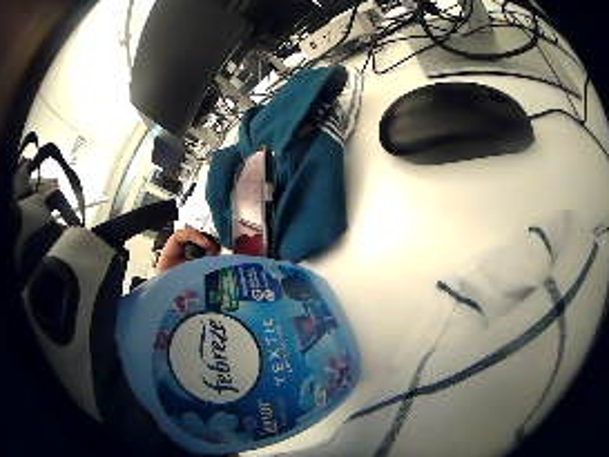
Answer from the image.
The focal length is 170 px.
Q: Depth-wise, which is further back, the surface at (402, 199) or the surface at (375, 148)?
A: the surface at (375, 148)
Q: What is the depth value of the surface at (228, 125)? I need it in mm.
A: around 539 millimetres
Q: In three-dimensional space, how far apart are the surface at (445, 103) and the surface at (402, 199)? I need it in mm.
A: around 94 millimetres
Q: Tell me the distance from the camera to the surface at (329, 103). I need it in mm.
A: around 179 millimetres
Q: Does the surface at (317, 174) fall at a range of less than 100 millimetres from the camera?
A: nope
